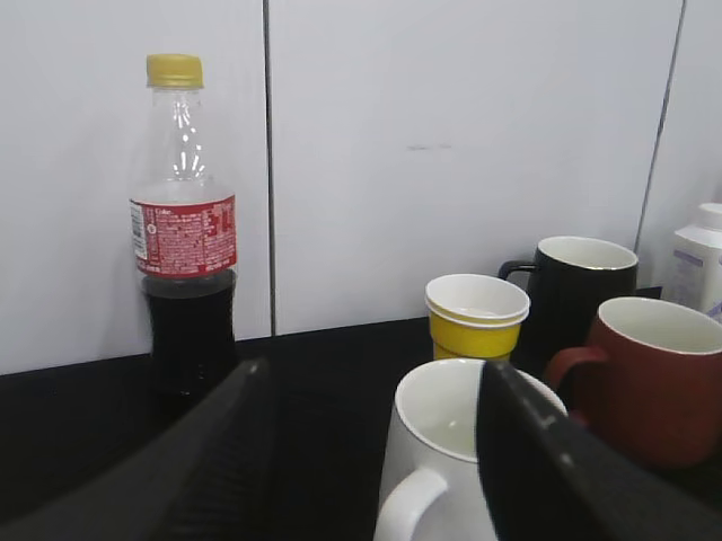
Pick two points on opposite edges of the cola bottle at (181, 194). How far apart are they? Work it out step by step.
Real span: about 21.1 cm
Edge pixels: (176, 54), (189, 396)
Span in pixels = sqrt((189 - 176)^2 + (396 - 54)^2) = 342 px
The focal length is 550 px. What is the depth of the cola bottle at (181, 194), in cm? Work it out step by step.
Depth = focal length * real span / span in pixels = 550 * 21.1 / 342 = 33.9 cm
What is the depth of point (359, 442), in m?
0.35
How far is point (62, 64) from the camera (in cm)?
37.0
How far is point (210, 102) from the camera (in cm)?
40.9
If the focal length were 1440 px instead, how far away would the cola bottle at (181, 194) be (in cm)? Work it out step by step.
Depth = focal length * real span / span in pixels = 1440 * 21.1 / 342 = 88.8 cm
